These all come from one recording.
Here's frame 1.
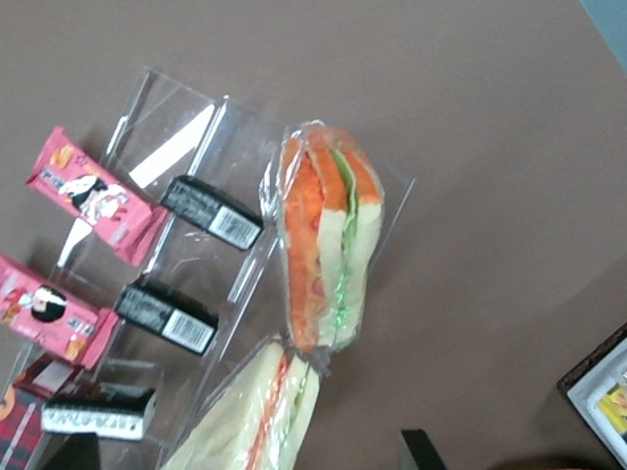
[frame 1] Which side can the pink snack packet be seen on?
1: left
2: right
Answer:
1
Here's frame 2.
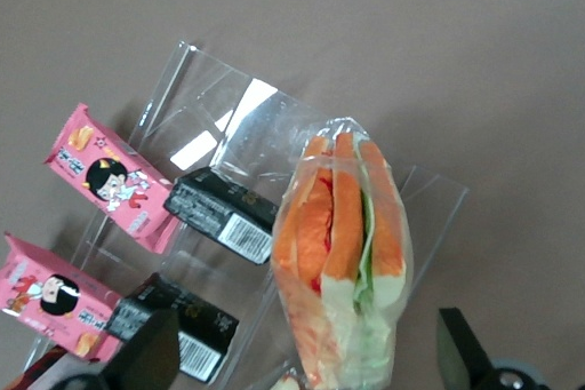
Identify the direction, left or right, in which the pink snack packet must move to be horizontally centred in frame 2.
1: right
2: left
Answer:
1
